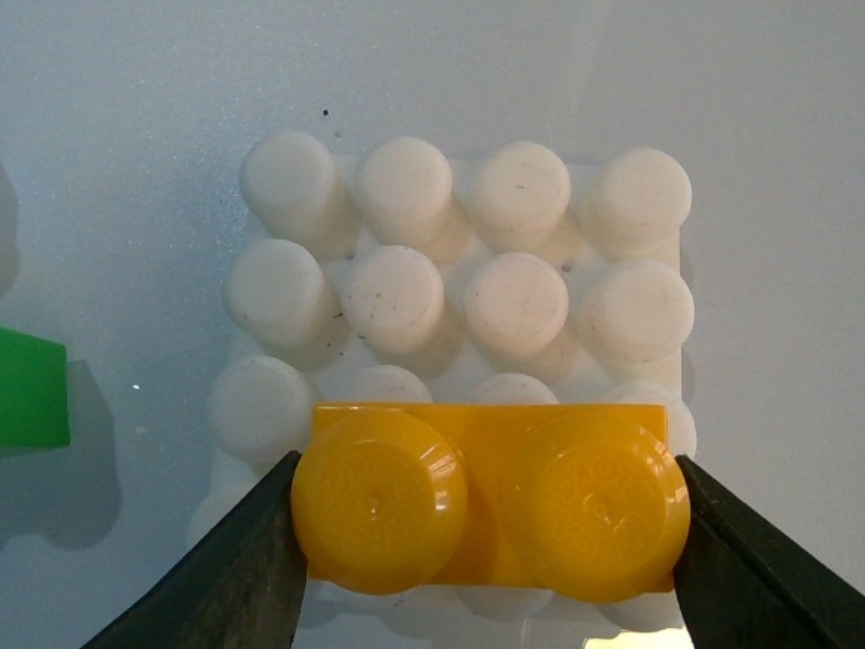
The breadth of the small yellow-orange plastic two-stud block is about three centimetres.
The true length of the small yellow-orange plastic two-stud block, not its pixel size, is six centimetres.
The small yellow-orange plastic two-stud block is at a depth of eight centimetres.
